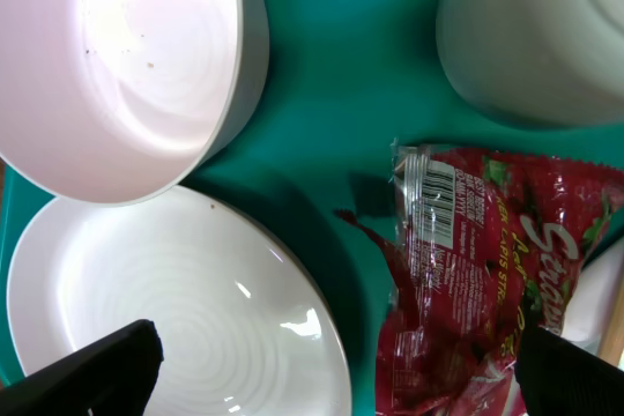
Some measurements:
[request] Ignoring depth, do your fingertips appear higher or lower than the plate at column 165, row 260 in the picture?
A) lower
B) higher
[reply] A
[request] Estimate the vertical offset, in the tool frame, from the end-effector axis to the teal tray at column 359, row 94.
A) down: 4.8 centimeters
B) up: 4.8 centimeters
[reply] B
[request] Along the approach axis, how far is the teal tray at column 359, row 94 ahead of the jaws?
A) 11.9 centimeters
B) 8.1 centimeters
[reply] B
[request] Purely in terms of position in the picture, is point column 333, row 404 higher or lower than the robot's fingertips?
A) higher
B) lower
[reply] B
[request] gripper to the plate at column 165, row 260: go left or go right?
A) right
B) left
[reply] B
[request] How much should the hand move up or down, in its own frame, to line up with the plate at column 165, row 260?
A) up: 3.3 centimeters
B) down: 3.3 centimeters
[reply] B
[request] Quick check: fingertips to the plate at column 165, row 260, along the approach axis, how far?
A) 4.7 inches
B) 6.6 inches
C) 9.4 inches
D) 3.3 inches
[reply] D
